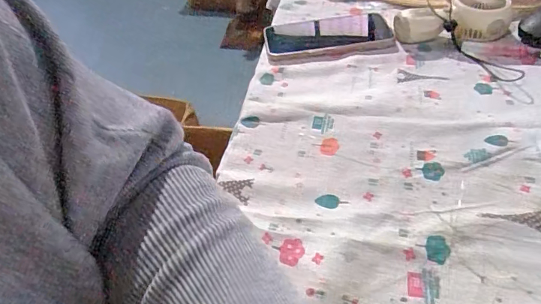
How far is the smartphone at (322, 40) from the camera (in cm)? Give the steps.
Opposite edges: (264, 47), (392, 29)
Real size across the line of sight ≈ 15.9 cm
Size in the image = √((392 - 264)² + (47 - 29)²) = 129 px
Focal length ≈ 430 px
Distance from the camera = focal length × real size / size in the image = 430 × 15.9 / 129 = 53.0 cm
